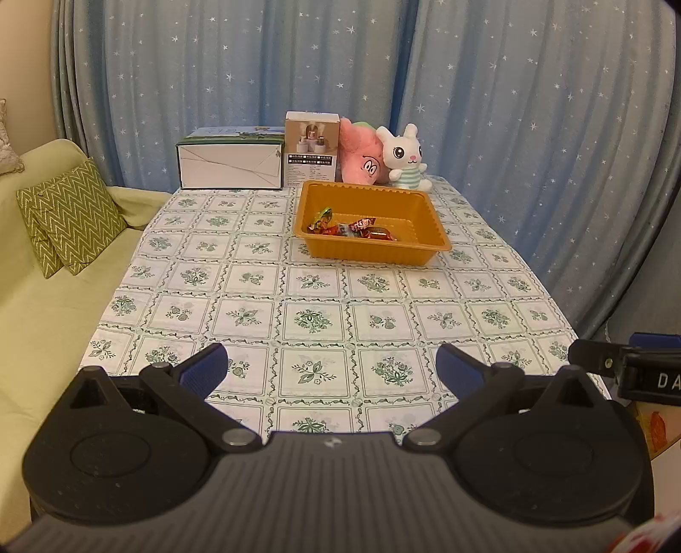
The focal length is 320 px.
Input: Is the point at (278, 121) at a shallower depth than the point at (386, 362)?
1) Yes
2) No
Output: 2
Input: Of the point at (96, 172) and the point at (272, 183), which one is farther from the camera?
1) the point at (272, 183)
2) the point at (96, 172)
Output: 2
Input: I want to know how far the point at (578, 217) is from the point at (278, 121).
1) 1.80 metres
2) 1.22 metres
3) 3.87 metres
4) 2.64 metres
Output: 2
